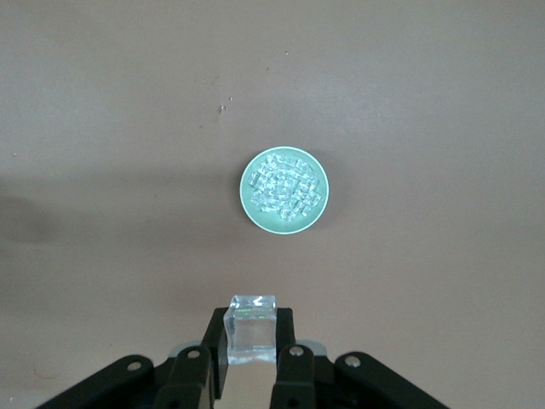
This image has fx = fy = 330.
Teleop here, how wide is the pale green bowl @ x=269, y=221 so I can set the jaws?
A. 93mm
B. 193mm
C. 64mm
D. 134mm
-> D
